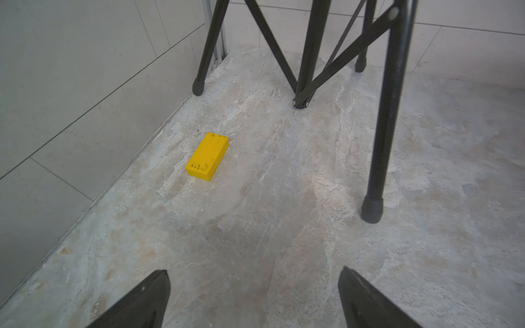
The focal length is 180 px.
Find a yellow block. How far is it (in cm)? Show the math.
Pixel: (201, 166)
Opposite edges: (195, 176), (218, 134)
Apparent size = √((218 − 195)² + (176 − 134)²) = 48 px
Physical size ≈ 6.0 cm
Distance from the camera = focal length × physical size / apparent size = 180 × 6.0 / 48 = 22.5 cm
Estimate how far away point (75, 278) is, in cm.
16.3
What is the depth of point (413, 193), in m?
0.209
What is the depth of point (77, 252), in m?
0.176
